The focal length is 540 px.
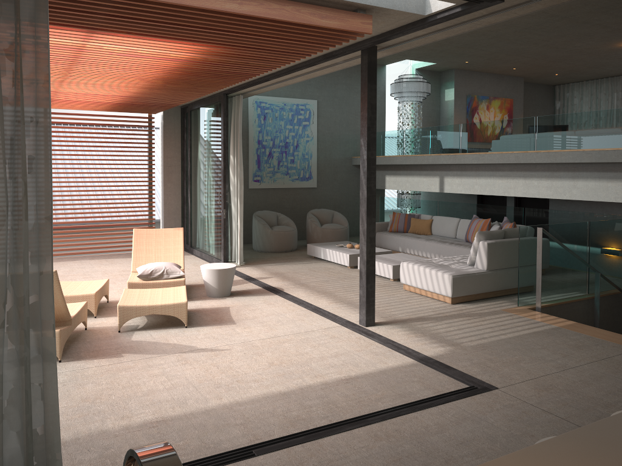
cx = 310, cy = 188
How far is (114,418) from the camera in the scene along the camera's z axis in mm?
3601

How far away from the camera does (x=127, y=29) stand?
168 inches

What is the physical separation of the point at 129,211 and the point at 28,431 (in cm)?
865

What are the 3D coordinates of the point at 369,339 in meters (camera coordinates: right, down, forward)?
(0.58, 1.50, 5.30)

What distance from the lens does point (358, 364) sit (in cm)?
463

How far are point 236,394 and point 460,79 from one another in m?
11.9

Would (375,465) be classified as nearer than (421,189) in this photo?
Yes

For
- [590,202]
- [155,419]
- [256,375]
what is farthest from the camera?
[590,202]

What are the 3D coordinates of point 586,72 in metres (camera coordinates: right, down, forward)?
(7.43, -3.12, 14.49)

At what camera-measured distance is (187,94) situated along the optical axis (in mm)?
8010

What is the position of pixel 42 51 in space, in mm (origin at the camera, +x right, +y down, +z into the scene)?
(-1175, -597, 2353)

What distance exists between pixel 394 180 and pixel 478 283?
5.63 m

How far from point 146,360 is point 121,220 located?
639 cm

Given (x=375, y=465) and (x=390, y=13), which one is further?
(x=390, y=13)

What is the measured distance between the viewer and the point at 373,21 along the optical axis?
468cm

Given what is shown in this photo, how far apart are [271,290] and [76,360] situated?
3.04 metres

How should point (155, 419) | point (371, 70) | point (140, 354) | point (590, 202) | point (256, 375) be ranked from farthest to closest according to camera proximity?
point (590, 202) > point (371, 70) > point (140, 354) > point (256, 375) > point (155, 419)

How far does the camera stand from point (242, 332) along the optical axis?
18.1ft

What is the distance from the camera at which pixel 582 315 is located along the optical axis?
6.97 m

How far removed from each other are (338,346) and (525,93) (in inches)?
527

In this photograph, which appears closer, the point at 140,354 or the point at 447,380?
the point at 447,380

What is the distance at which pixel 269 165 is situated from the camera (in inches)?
474

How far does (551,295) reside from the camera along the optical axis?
682 cm
